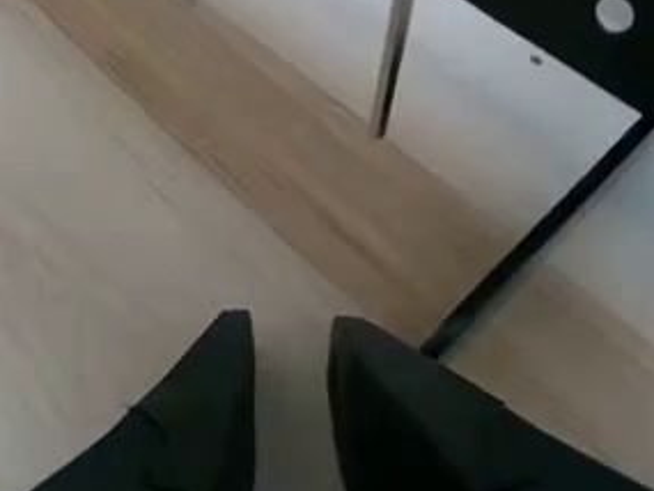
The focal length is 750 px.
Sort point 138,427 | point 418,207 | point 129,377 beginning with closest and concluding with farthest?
point 138,427
point 129,377
point 418,207

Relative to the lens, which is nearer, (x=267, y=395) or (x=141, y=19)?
(x=267, y=395)

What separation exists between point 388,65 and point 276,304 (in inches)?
2.19

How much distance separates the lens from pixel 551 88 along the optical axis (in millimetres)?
155

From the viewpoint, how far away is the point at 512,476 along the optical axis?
0.065 meters

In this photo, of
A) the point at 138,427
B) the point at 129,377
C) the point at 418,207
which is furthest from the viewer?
the point at 418,207

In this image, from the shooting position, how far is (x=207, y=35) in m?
0.148

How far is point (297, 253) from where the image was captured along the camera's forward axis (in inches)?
4.88

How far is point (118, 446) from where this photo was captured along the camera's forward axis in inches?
2.56

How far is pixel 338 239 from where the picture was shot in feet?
0.416

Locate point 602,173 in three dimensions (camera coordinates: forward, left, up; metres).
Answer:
(0.145, -0.050, 0.014)

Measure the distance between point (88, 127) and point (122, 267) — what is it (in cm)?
3.1

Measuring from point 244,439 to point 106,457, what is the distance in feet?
0.056

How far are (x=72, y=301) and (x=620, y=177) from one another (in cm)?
10.3

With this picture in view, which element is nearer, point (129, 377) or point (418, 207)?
point (129, 377)

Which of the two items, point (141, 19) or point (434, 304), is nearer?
point (434, 304)

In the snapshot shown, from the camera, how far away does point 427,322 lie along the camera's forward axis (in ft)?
0.400

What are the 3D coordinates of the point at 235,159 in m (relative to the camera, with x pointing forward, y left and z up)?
(0.132, 0.017, 0.015)

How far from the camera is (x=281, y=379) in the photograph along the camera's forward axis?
112 millimetres

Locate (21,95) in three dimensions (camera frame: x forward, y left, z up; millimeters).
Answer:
(132, 57, 28)

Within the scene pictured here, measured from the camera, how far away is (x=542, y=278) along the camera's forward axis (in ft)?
0.428
